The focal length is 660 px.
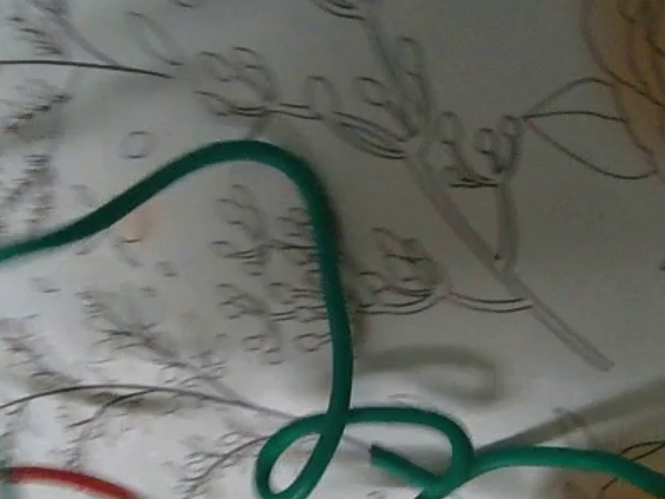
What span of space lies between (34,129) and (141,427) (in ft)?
0.198

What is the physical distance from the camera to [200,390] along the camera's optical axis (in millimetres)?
118

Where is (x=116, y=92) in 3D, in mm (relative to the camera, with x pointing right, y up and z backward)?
(-36, 26, -108)

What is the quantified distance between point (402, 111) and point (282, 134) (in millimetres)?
19

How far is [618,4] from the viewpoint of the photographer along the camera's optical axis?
77 millimetres

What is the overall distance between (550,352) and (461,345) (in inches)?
0.48

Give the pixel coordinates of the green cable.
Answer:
(340, 320)

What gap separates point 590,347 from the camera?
8.8 centimetres

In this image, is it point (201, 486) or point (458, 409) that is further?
point (201, 486)

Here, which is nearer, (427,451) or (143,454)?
(427,451)

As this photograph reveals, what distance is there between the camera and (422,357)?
0.098 m

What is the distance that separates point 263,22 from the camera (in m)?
0.094

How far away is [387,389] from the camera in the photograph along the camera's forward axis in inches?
4.02

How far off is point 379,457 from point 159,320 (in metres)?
0.046

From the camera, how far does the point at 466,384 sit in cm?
9.6

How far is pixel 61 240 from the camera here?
122mm

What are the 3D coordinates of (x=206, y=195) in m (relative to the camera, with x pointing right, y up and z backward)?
(-0.020, 0.009, -0.106)

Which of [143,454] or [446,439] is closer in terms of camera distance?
[446,439]
